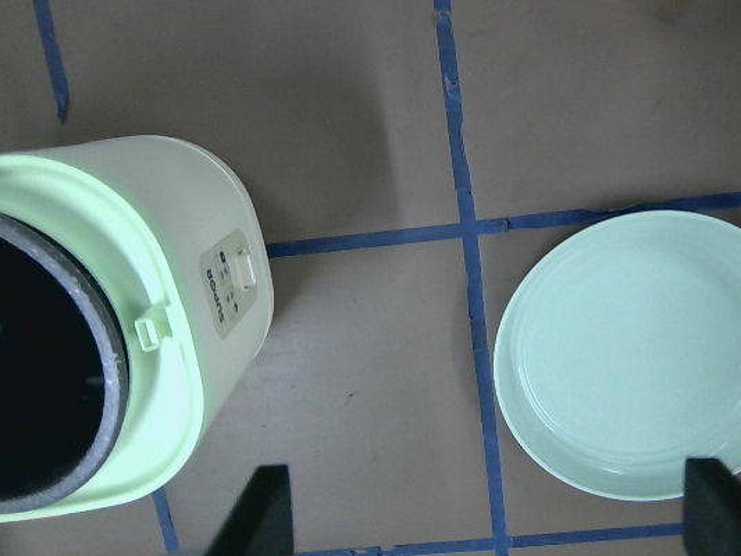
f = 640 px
Depth of the green plate at (652, 349) from the viewer? Roughly is fine. -> 17 inches
What is the lateral distance, with direction, from the gripper tips to the green plate at (652, 349)? Roughly is fine. -> right 5 inches
